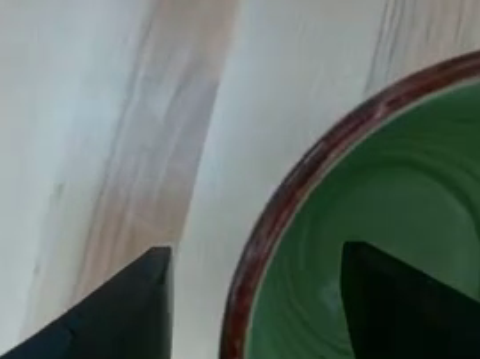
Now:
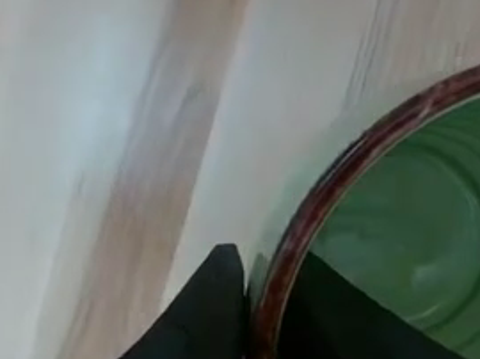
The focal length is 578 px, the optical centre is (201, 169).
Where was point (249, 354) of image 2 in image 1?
on the gripper
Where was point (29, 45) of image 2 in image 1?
out of view
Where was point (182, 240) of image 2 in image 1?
[180, 252]
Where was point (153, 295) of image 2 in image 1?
hidden
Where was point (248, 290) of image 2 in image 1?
on the gripper
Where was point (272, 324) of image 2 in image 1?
on the gripper
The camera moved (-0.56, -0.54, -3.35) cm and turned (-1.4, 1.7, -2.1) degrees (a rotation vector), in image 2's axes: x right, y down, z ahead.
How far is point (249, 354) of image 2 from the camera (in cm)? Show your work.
Match in image 1: it moves with the camera, so can't triangulate
Estimated depth ≈ 8.0 cm
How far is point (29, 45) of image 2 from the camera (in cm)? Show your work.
Match in image 1: out of view, so can't triangulate
Estimated depth ≈ 21.7 cm
